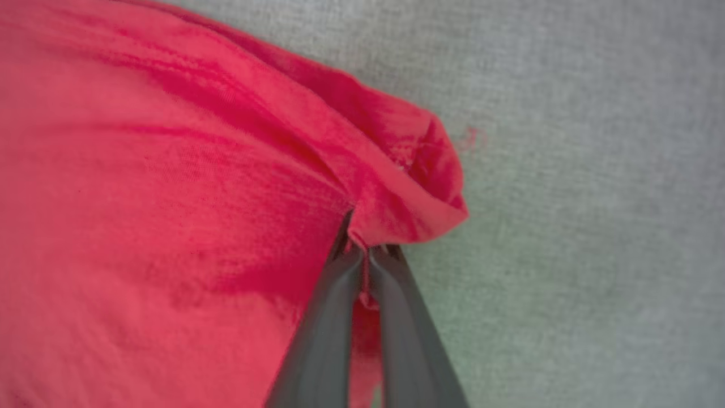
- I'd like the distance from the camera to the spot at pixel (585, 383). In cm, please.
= 12.1
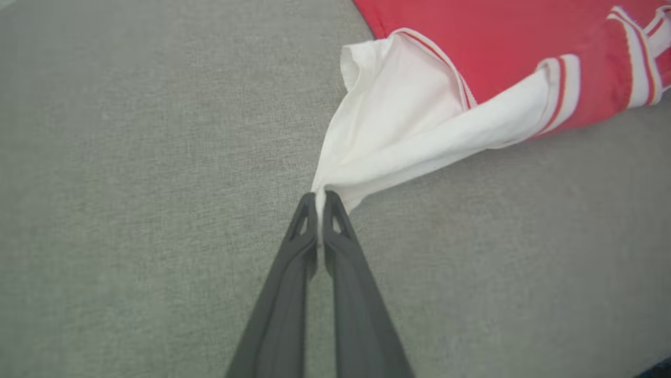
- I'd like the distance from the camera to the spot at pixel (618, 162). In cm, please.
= 18.5
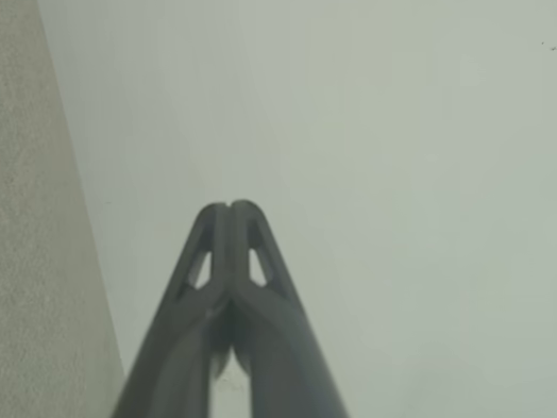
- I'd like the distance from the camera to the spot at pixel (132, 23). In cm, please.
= 53.1
